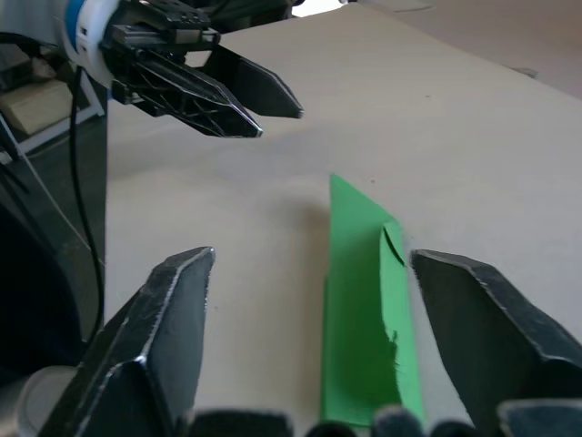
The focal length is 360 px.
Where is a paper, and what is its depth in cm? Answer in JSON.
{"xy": [362, 370], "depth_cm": 14.7}
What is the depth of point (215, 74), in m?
0.24
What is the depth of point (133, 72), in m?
0.20
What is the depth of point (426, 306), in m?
0.10
